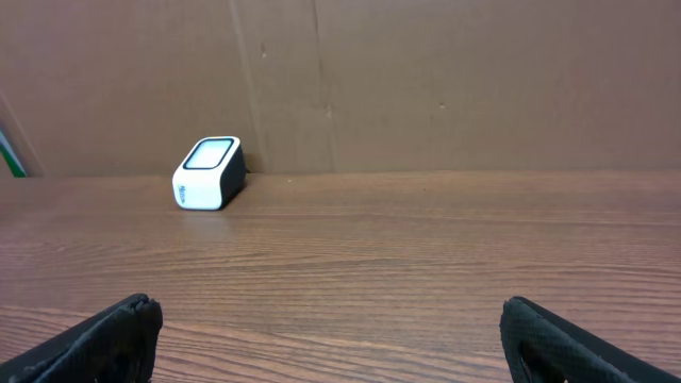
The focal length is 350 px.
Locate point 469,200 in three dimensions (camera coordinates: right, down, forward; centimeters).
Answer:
(19.4, 1.6, 50.6)

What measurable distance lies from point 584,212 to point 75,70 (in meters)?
0.935

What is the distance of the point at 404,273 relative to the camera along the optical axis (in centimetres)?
37.7

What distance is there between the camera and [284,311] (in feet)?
1.140

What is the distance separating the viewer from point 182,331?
33.8 centimetres

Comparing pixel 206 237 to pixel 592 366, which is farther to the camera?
pixel 206 237

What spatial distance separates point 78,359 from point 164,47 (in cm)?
68.8

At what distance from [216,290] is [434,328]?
0.236 meters

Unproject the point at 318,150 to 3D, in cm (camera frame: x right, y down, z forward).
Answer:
(-3.5, -7.4, 64.8)

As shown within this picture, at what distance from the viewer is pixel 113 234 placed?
0.530m

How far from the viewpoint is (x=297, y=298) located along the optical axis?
14.29 inches

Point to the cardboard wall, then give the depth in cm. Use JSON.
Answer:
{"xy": [427, 86], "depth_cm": 55.3}

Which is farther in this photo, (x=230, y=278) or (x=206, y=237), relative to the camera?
(x=206, y=237)

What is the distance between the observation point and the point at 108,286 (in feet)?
1.356

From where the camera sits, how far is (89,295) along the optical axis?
15.85 inches

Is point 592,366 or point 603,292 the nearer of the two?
point 592,366

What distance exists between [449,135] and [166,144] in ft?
1.858

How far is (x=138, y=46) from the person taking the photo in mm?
638
